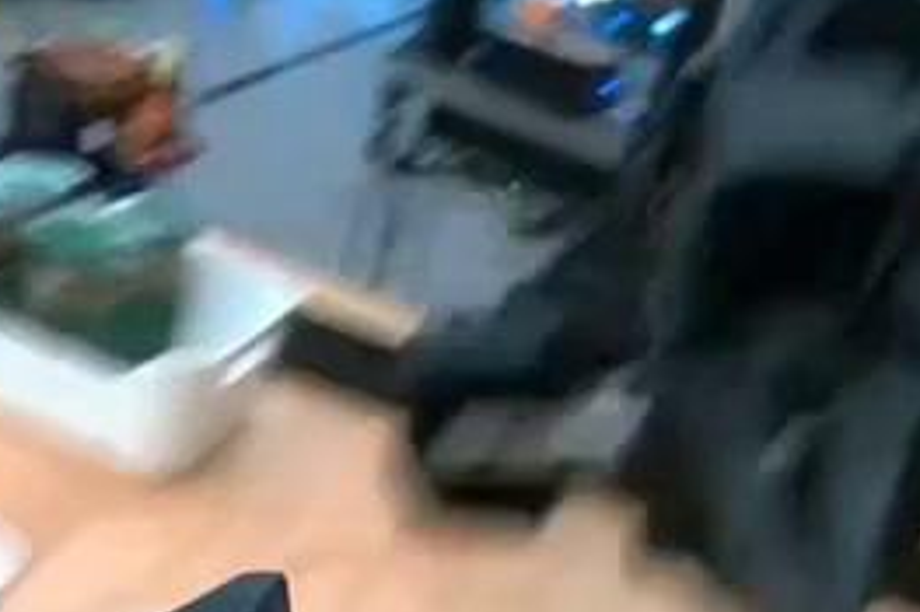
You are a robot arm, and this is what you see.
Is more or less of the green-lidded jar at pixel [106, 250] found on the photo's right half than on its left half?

less

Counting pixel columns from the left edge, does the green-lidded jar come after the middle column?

no

